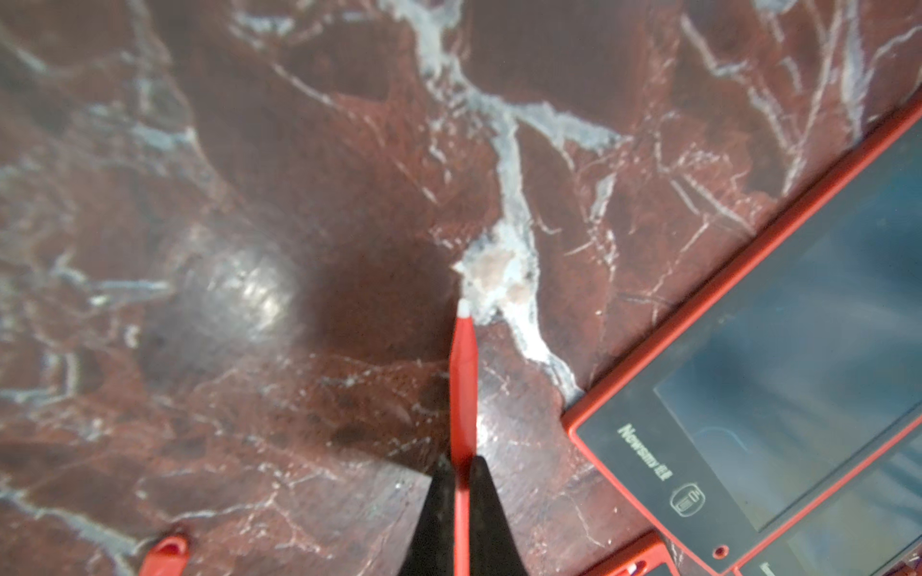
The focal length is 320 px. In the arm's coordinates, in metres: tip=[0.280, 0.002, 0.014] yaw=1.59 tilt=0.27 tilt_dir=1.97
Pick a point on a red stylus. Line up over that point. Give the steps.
Red stylus: at (462, 363)
Where the gripper would land: (458, 462)
Gap right in the picture ≈ 0.000 m
Gap up in the picture ≈ 0.035 m
Picture right, in the arm's axes = (cos(yaw), sin(yaw)) = (cos(1.59), sin(1.59)) = (-0.019, 1.000)
Picture up, in the arm's axes = (-sin(yaw), cos(yaw)) = (-1.000, -0.019)
Move = gap right · picture right + gap up · picture up = 0.000 · (-0.019, 1.000) + 0.035 · (-1.000, -0.019) = (-0.035, -0.001) m
Target = tip + move = (0.280, 0.002) + (-0.035, -0.001) = (0.245, 0.001) m
Length of the move = √((-0.035)² + (-0.001)²) = 0.035 m
Lined up to begin with (within 0.02 m)? 0.035 ≥ 0.02, so no
